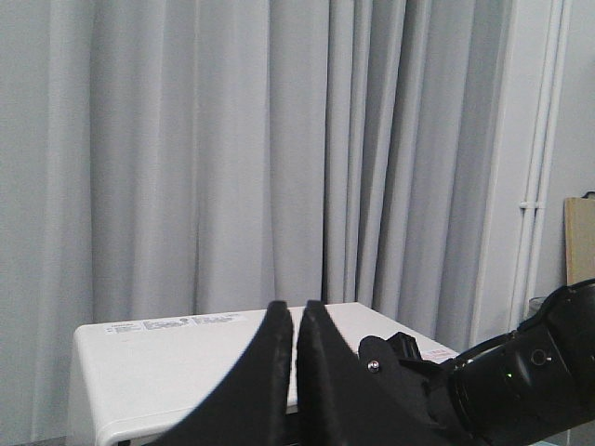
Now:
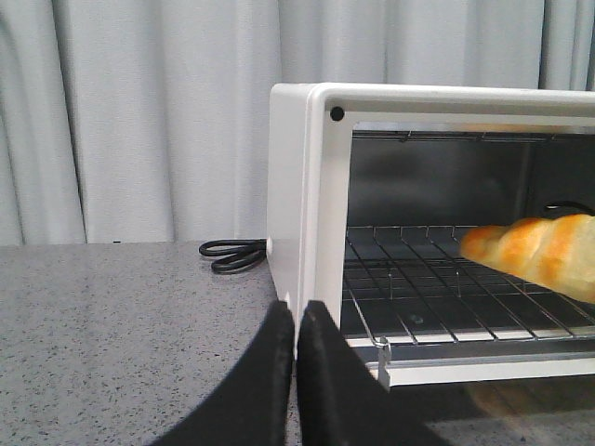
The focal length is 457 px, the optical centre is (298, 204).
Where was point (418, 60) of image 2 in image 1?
[224, 252]
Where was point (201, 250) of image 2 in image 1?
out of view
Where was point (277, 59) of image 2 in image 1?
[88, 259]
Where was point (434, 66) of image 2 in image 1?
[237, 256]
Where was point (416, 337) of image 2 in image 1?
out of view
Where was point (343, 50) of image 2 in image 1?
[155, 248]
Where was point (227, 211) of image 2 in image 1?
[24, 407]
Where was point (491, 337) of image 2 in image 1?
out of view
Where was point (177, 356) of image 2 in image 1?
out of view
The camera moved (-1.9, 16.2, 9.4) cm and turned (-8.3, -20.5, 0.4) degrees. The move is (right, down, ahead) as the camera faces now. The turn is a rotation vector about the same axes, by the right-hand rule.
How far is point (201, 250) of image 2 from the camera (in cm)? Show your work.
Match in image 1: out of view, so can't triangulate
Depth ≈ 54.4 cm
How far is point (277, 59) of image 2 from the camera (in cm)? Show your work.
Match in image 1: (88, 259)
Lens distortion: small
With the camera's turn undone = (88, 259) rotated by (8.3, 20.5, -0.4) degrees = (266, 191)
Shift in y = 191 - 59 = 132 px
Pixels from centre = 191 - 204 = -13 px
Depth = (focal length × move down - pixels from centre × move ahead) / shift = (457 × 16.2 - (-13) × 9.4) / 132 = (7403.4 - (-122.2)) / 132 = 7525.6 / 132 = 57.0 cm
